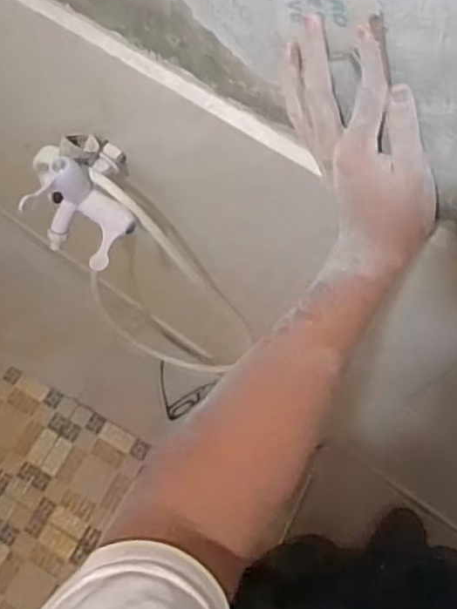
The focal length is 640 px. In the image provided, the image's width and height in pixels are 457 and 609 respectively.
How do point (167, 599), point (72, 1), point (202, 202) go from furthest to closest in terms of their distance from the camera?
point (202, 202) > point (72, 1) > point (167, 599)

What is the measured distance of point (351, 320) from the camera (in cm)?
45.4

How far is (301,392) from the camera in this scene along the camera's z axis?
0.445m

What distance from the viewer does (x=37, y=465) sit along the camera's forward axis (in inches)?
63.48

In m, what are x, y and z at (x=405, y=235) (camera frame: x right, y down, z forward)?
(0.124, -0.049, 0.451)

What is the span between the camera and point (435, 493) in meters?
1.478

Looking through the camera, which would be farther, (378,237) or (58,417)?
(58,417)

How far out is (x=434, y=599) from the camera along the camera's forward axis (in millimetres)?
1346

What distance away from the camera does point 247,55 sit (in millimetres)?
489

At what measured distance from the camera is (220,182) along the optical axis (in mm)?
958

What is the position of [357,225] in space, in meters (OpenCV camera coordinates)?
(0.092, -0.058, 0.457)

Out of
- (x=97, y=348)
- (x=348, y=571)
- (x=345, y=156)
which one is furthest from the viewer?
(x=97, y=348)

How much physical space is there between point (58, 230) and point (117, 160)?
0.117m

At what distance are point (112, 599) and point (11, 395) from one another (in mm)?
1424

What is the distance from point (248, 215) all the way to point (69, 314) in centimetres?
85.4

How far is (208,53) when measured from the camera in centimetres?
52.1

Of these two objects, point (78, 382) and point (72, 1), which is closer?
point (72, 1)

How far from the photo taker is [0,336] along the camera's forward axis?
1.742 meters

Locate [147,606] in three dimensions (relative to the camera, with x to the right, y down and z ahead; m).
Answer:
(-0.039, 0.141, 0.325)

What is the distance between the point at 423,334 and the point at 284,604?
92.0 cm

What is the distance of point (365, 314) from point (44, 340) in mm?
1367

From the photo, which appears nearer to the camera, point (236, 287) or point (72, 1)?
point (72, 1)

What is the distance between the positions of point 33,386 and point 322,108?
1.401 meters
